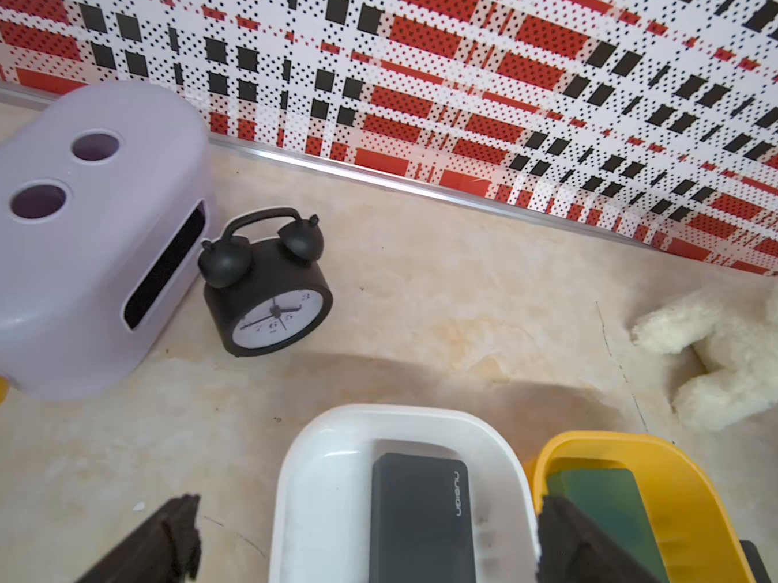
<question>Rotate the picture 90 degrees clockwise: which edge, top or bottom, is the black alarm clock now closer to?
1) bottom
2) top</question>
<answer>2) top</answer>
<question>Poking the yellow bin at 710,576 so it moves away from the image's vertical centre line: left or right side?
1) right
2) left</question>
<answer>2) left</answer>
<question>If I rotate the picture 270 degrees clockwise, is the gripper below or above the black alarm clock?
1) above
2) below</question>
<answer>1) above</answer>
